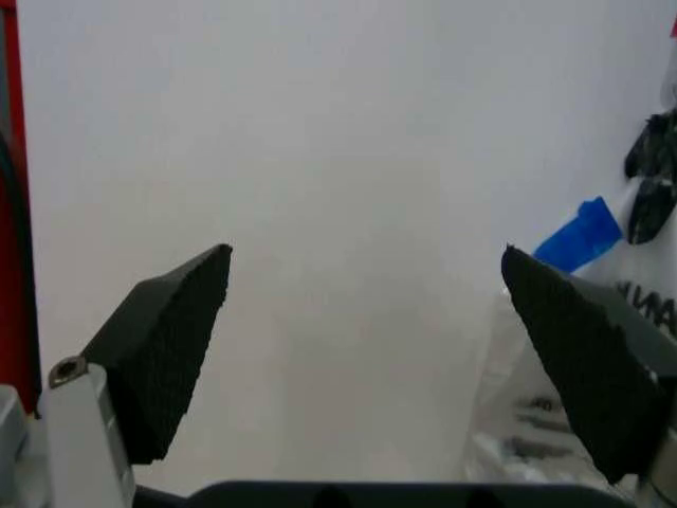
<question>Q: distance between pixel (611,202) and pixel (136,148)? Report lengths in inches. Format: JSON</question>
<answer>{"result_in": 24}</answer>
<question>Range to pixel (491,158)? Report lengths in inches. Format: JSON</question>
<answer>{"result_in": 17}</answer>
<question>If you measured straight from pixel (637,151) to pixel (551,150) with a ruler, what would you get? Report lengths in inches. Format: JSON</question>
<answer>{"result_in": 4}</answer>
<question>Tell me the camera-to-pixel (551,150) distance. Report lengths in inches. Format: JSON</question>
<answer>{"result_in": 17}</answer>
